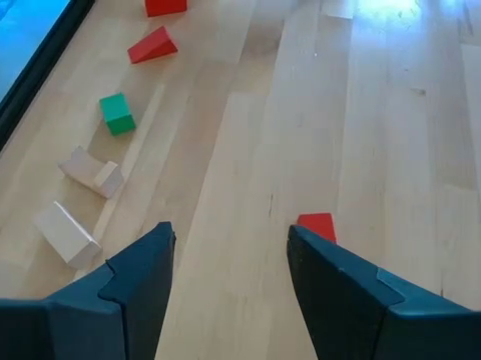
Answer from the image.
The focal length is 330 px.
(1) If you cut the picture in two and binned the half with the red wedge, which half, right or left, did you bin?
Solution: left
(2) If the goal is to get the red wedge nearer the photo's vertical midline, should I tap its left or right side?
Solution: left
(3) Reading the image line by line, starting at the top like a page of text, which of the red wedge or the green cube near (117, 112) comes earlier?
Solution: the red wedge
